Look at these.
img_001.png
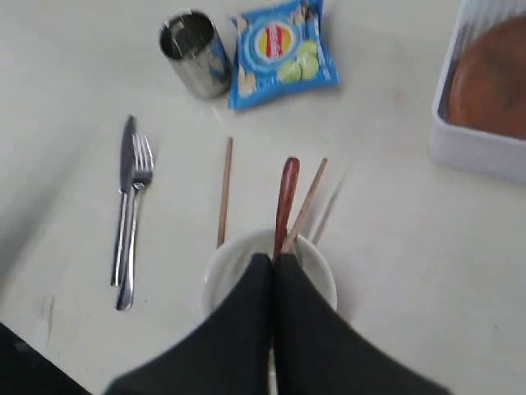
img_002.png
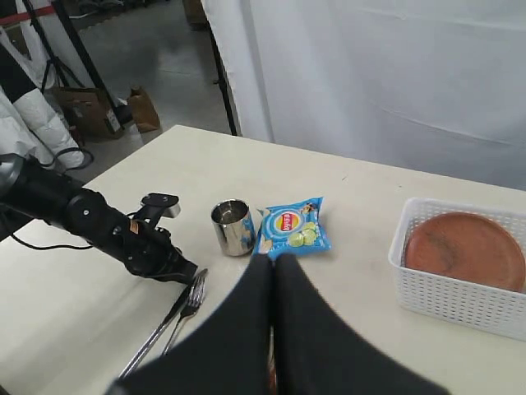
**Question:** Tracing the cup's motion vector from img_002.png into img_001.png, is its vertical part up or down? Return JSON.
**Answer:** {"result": "up"}

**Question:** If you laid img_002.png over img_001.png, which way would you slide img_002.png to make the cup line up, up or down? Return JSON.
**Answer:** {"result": "up"}

